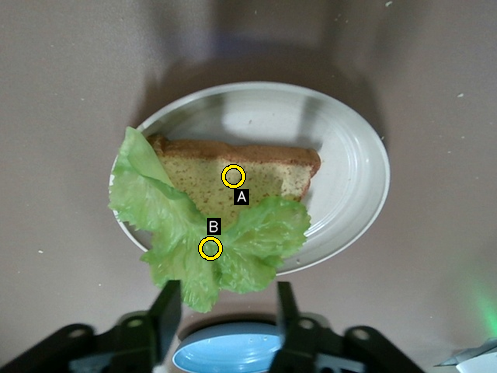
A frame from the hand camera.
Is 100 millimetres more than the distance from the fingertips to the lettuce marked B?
yes
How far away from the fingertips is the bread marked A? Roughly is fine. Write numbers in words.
seventy-five millimetres
